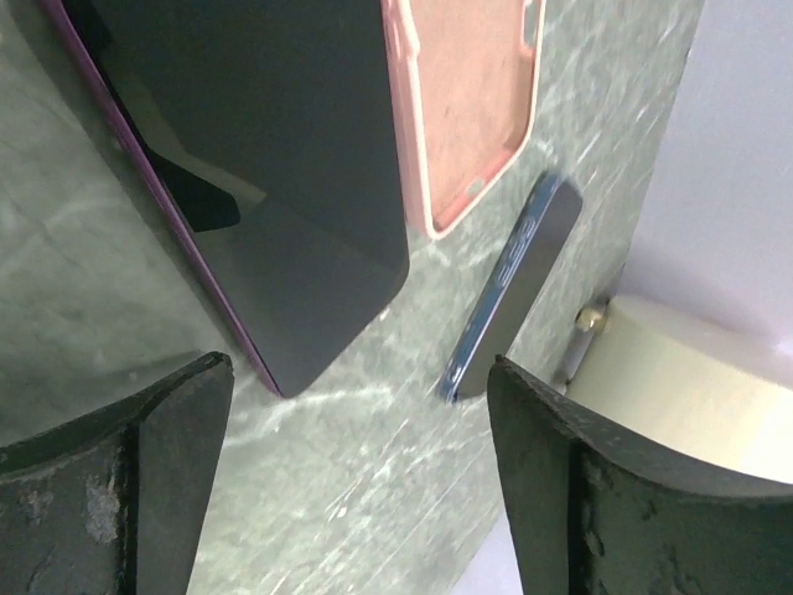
> Is the tool tip closer to the pink case at (x=464, y=62) or the dark phone at (x=550, y=211)?
The pink case.
